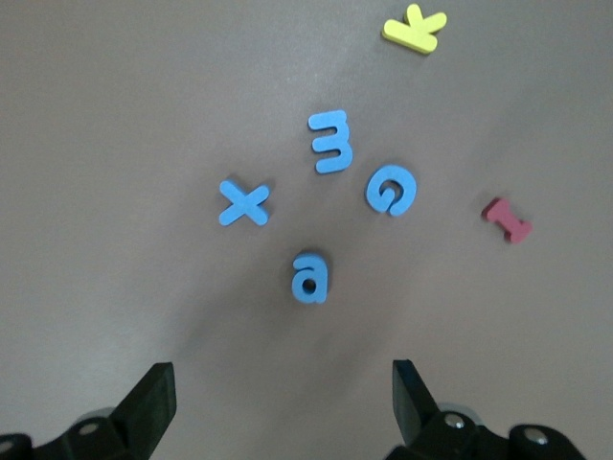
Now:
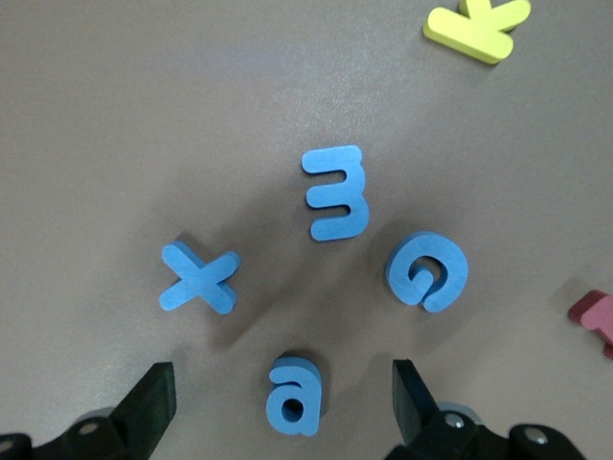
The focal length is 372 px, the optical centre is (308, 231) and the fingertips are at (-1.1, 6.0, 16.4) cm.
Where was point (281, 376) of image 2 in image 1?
[301, 264]
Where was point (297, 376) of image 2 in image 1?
[311, 263]
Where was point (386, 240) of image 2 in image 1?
[364, 171]
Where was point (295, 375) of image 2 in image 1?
[310, 262]
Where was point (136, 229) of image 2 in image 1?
[199, 173]
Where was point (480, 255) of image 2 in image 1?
[424, 178]
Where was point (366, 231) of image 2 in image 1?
[351, 165]
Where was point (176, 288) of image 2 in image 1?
[230, 210]
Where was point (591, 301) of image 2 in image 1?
[493, 203]
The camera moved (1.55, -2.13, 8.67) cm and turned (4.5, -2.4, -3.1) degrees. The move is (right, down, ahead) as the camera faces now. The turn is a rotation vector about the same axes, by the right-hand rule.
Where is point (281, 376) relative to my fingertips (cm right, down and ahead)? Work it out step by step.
Match in image 1: (301, 264)
Lens distortion: small
Without the rotation = (301, 264) rotated by (-4.5, 2.4, 3.1) degrees = (314, 294)
Shift in y = 294 - 376 = -82 px
Pixels from centre = 294 - 231 = 63 px
Depth = (focal length · move down - pixels from centre · move ahead) / shift = (372 · (-2.13) - 63 · 8.67) / (-82) = (-792.36 - 546.21) / (-82) = -1338.57 / (-82) = 16.3 cm
Right of the camera = (x - centre x) · depth / focal length = (281 - 308) · 16.3 / 372 = -1.2 cm
Down from the camera = (y - centre y) · depth / focal length = (376 - 231) · 16.3 / 372 = 6.4 cm
From the fingertips = (right, down, depth) - fingertips = (-1.2, 6.4, 16.3) - (-1.1, 6.0, 16.4) = (-0.1, 0.4, -0.1) cm
Would closing now pinch that exact spot? yes
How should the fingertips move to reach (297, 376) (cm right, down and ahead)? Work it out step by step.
Match in image 1: (311, 263)
Lens distortion: small
Without the rotation = (311, 263) rotated by (-4.5, 2.4, 3.1) degrees = (324, 293)
Shift in y = 293 - 376 = -83 px
Pixels from centre = 293 - 231 = 62 px
Depth = (focal length · move down - pixels from centre · move ahead) / shift = (372 · (-2.13) - 62 · 8.67) / (-83) = (-792.36 - 537.54) / (-83) = -1329.9 / (-83) = 16.0 cm
Right of the camera = (x - centre x) · depth / focal length = (297 - 308) · 16.0 / 372 = -0.5 cm
Down from the camera = (y - centre y) · depth / focal length = (376 - 231) · 16.0 / 372 = 6.2 cm
From the fingertips = (right, down, depth) - fingertips = (-0.5, 6.2, 16.0) - (-1.1, 6.0, 16.4) = (0.6, 0.2, -0.4) cm
Would closing now pinch that exact spot? yes
